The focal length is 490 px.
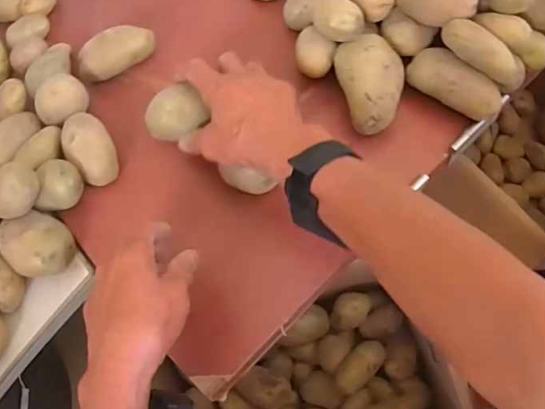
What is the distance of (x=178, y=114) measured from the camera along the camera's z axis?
474mm

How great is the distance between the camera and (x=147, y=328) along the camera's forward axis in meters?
0.32

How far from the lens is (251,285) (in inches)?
18.39

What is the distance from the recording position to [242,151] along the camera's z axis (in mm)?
415

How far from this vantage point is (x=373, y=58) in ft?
1.58

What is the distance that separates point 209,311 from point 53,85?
0.982ft

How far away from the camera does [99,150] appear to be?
502 millimetres

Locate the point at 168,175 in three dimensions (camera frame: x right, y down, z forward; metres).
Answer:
(-0.109, -0.031, 0.508)

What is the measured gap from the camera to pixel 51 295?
1.611 ft

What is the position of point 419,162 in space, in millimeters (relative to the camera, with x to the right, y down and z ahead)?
(149, -44, 488)

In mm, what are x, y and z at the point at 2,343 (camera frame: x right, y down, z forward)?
(-303, 140, 463)

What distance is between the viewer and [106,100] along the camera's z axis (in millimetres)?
583

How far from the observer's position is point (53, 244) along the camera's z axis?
461mm
